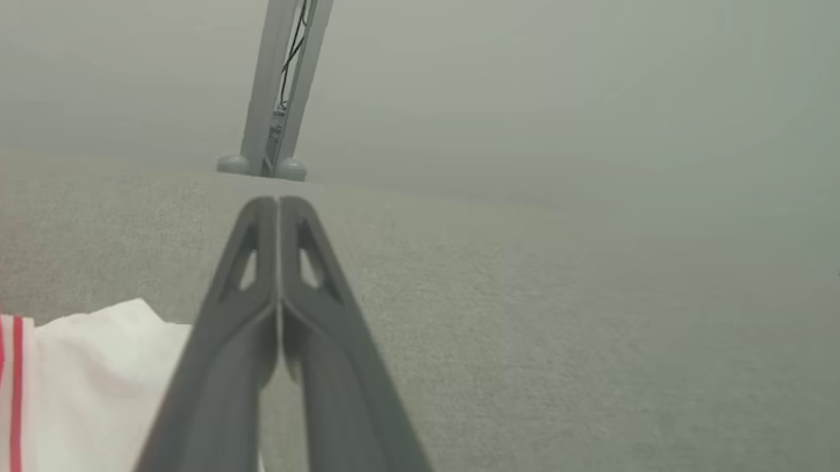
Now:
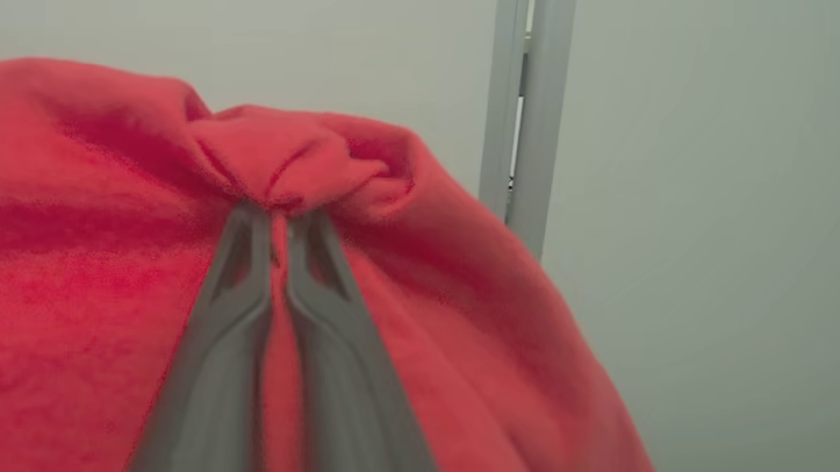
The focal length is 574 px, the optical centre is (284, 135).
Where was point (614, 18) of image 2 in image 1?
out of view
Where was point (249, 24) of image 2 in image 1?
out of view
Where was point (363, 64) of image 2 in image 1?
out of view
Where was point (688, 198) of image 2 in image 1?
out of view
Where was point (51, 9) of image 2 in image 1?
out of view
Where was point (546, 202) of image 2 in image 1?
out of view
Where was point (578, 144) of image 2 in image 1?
out of view
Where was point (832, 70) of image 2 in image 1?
out of view
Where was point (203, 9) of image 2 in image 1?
out of view
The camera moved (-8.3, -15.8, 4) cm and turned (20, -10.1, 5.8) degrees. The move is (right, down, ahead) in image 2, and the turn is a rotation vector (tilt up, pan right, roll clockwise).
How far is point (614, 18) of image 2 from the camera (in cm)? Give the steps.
In image 1: out of view, so can't triangulate
Depth ≈ 54.7 cm
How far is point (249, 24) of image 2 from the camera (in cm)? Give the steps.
In image 1: out of view, so can't triangulate
Depth ≈ 55.1 cm
